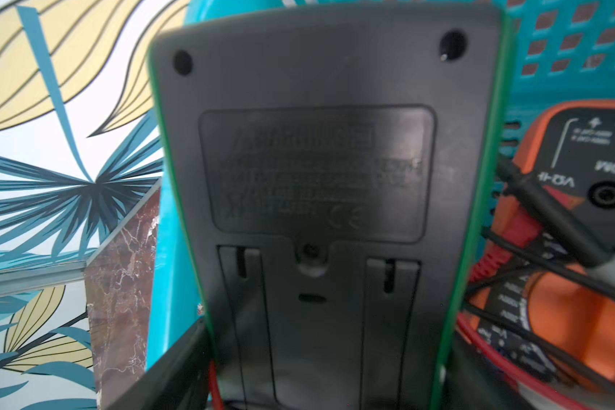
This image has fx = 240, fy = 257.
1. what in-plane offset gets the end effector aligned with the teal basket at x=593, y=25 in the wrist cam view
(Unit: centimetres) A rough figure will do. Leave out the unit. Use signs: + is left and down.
-10, -10
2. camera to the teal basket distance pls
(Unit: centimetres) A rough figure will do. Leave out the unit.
9
